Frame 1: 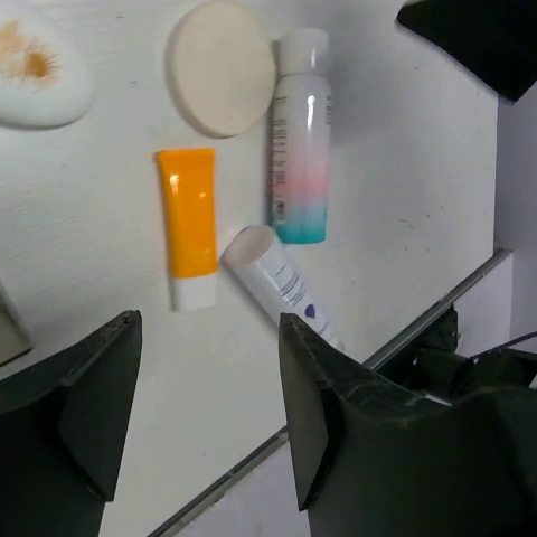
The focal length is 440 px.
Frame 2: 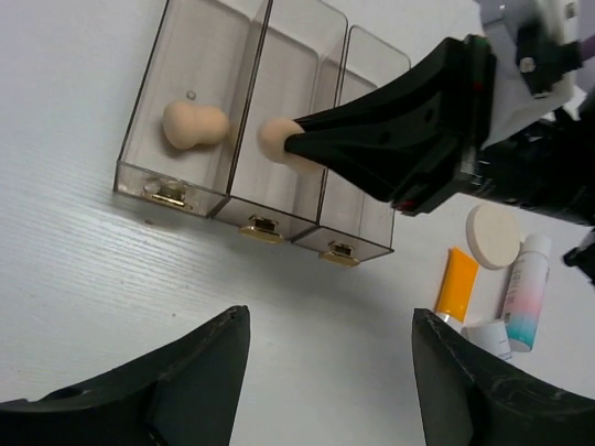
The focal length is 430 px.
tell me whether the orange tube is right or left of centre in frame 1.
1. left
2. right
1.
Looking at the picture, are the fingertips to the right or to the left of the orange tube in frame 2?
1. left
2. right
1.
